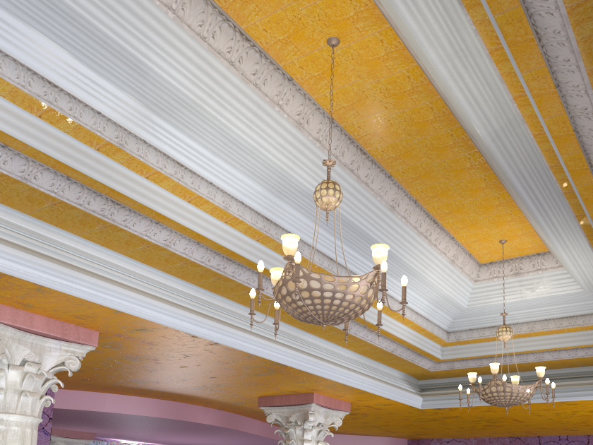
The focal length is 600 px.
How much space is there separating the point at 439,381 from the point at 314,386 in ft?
9.62

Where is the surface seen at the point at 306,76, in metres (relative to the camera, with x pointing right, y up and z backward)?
(0.08, 1.08, -5.14)

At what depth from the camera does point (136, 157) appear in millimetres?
4672

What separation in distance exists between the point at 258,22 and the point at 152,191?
55.3 inches

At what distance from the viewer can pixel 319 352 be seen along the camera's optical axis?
7603 mm

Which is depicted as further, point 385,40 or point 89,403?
point 89,403

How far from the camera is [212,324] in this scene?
5864 mm

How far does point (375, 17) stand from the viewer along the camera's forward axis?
4.58 meters

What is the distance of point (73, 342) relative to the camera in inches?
221

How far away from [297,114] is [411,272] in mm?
2853

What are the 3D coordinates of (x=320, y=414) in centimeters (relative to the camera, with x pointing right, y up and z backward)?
(36, -282, -873)

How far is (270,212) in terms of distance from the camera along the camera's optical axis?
581 centimetres

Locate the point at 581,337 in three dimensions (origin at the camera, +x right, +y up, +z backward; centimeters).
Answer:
(386, -151, -804)

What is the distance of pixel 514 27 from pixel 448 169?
321cm

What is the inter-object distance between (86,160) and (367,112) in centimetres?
234

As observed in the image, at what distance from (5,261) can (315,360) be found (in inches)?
152

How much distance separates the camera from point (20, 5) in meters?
3.91

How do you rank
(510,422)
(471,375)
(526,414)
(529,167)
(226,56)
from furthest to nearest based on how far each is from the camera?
(510,422) > (526,414) > (471,375) > (529,167) > (226,56)

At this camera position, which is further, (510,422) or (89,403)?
(510,422)

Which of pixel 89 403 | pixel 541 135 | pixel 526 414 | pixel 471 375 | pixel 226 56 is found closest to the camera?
pixel 541 135

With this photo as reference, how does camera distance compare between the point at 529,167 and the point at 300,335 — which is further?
the point at 300,335

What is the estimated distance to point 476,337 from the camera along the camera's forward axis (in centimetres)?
873

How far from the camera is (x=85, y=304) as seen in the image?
4995 millimetres
